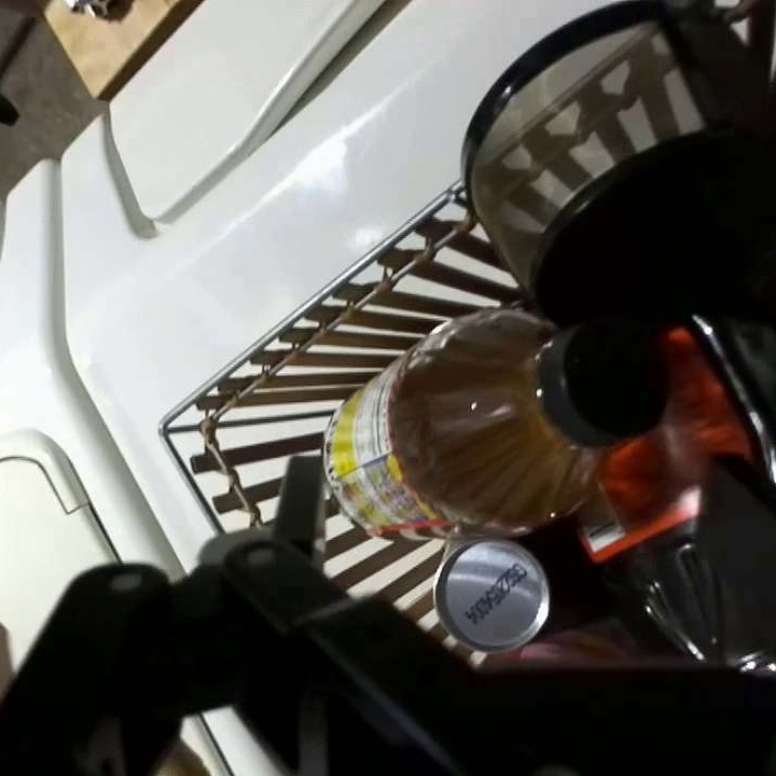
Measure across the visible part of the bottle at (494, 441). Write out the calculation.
Actual span ≈ 6.1 cm
Endpoints: (492, 311), (497, 534)
Apparent span = √((497 − 492)² + (534 − 311)²) = 223 px
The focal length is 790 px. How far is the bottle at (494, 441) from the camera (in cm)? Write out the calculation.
Depth = focal length × actual span / apparent span = 790 × 6.1 / 223 = 21.6 cm
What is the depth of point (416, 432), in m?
0.212
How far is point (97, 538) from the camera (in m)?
0.498
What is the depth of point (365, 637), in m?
0.092
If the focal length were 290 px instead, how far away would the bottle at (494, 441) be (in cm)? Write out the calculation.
Depth = focal length × actual span / apparent span = 290 × 6.1 / 223 = 7.9 cm
